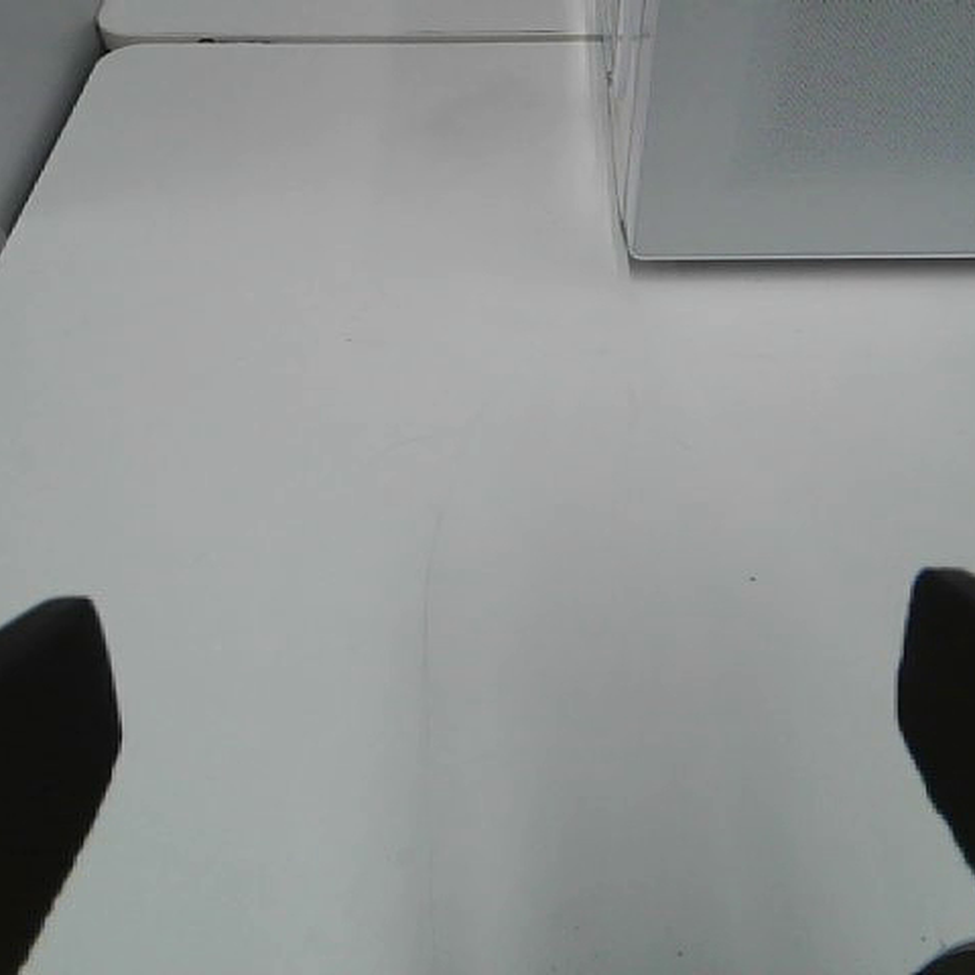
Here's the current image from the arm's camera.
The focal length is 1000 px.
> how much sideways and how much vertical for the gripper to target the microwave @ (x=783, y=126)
5.2 inches to the right / 1.7 inches up
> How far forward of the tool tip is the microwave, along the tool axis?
15.1 inches
